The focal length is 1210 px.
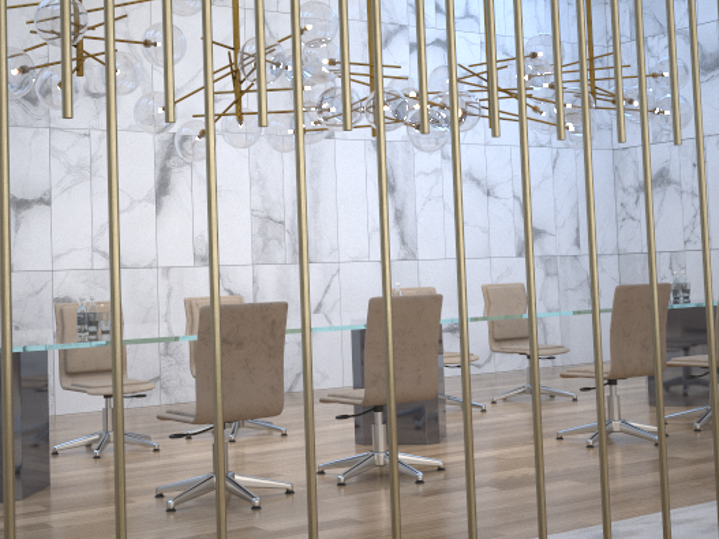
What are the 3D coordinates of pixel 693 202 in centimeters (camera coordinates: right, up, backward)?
(372, 75, -1353)

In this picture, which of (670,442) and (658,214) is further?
(658,214)

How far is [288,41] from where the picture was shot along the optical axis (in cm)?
1194

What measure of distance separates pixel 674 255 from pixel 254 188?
509cm

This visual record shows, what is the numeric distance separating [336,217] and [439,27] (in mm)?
2518

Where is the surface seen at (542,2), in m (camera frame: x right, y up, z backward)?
(2.12, 3.11, -13.91)

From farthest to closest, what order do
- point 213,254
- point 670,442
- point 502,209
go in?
point 502,209 → point 670,442 → point 213,254

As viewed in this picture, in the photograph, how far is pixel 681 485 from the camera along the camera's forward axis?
620 cm

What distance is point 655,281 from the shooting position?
140 inches

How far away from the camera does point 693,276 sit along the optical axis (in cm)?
1358

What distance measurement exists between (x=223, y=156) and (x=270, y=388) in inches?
223

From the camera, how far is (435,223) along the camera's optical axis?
12.9m

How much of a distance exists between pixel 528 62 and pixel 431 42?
4.89 meters

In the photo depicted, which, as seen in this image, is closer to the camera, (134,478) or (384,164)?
(384,164)

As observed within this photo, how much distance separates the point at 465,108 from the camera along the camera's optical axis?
784 cm

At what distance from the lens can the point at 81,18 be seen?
6.30 metres

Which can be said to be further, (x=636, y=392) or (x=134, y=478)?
(x=636, y=392)

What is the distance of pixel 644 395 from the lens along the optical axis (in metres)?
10.5

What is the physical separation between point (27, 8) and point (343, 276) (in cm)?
404

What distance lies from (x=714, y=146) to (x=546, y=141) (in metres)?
1.85

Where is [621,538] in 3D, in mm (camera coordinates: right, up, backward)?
(1047, -1070, -4942)

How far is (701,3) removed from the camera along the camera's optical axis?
524 inches

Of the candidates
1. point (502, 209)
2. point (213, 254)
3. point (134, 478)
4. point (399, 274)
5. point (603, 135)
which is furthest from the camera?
point (603, 135)
